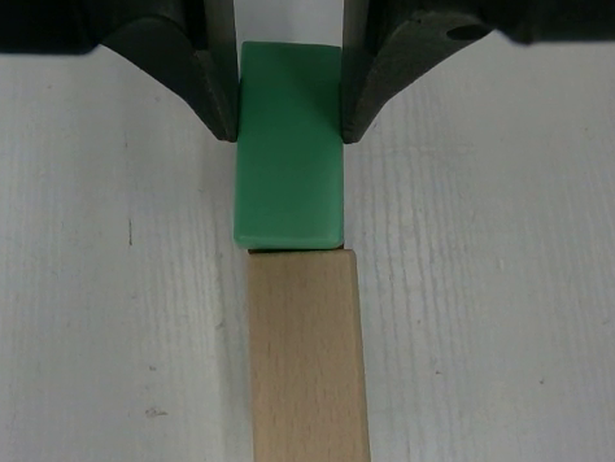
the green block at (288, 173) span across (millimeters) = 29
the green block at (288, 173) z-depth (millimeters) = 139
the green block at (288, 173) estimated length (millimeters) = 58
